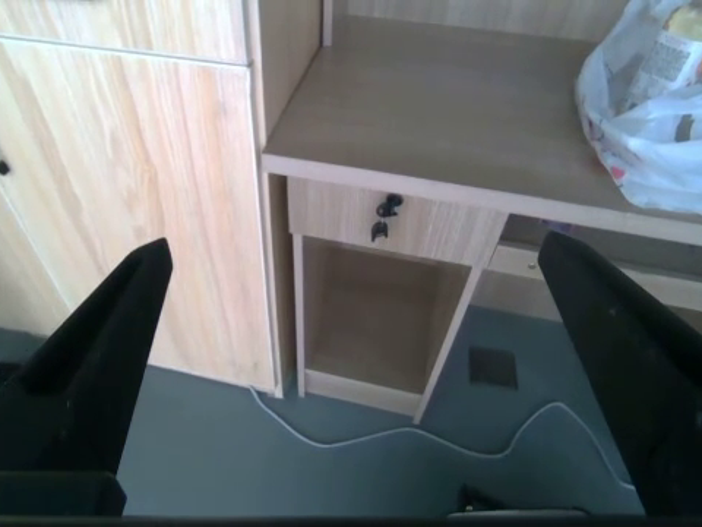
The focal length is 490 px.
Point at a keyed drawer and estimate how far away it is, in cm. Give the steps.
Position in the image: (436, 232)
Endpoints: (290, 206), (486, 238)
Size in the image = √((486 - 290)² + (238 - 206)²) = 199 px
Real size ≈ 25.9 cm
Distance = focal length × real size / size in the image = 490 × 25.9 / 199 = 63.8 cm
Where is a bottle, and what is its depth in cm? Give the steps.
Position in the image: (693, 31)
Endpoints: (654, 44), (700, 72)
Size in the image = √((700 - 654)² + (72 - 44)²) = 54 px
Real size ≈ 6.2 cm
Distance = focal length × real size / size in the image = 490 × 6.2 / 54 = 56.3 cm
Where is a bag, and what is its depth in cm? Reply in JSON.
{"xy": [696, 176], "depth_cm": 50.5}
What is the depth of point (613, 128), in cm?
52.0
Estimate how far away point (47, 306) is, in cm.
98.2
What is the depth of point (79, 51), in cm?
54.9
